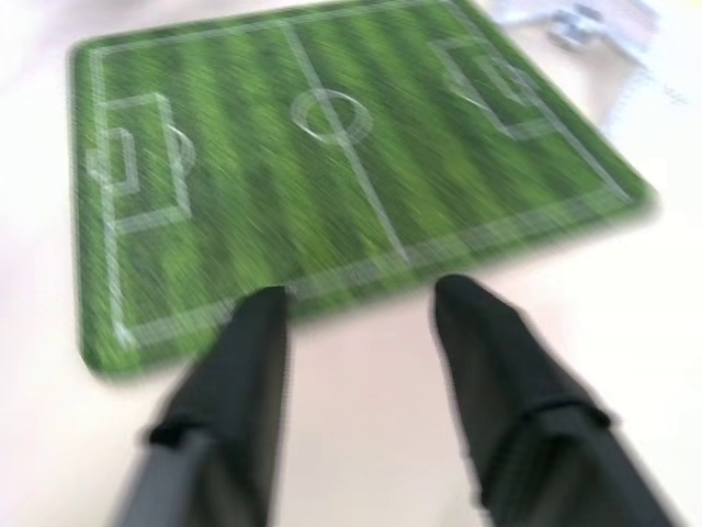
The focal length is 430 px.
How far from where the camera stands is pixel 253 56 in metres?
0.241

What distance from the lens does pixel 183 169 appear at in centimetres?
19.1

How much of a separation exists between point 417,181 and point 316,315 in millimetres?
82

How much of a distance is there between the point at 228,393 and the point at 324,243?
118 millimetres

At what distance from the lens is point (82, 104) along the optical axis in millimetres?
209

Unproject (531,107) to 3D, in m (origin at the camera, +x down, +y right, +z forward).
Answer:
(-0.084, 0.100, 0.231)

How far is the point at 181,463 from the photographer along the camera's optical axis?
5.0 cm

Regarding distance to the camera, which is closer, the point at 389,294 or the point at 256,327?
the point at 256,327

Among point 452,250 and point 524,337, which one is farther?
point 452,250

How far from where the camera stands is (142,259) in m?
0.163

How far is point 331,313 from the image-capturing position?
15.7 cm

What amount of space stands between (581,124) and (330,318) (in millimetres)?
172

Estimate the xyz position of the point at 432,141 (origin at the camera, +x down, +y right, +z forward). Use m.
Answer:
(-0.060, 0.043, 0.214)

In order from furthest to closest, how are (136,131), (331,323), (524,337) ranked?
(136,131) → (331,323) → (524,337)

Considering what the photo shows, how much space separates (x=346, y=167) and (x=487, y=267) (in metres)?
0.078

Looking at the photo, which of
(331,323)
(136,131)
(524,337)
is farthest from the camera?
(136,131)

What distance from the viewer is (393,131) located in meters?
0.217

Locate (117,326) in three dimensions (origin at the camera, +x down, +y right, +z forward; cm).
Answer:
(2.2, -7.8, 14.8)

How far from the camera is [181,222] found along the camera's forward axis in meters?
0.174

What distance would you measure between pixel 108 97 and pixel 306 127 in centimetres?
10.0

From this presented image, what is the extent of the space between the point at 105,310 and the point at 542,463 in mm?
143

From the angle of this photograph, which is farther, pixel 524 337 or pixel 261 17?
pixel 261 17

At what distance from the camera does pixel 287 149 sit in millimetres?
204
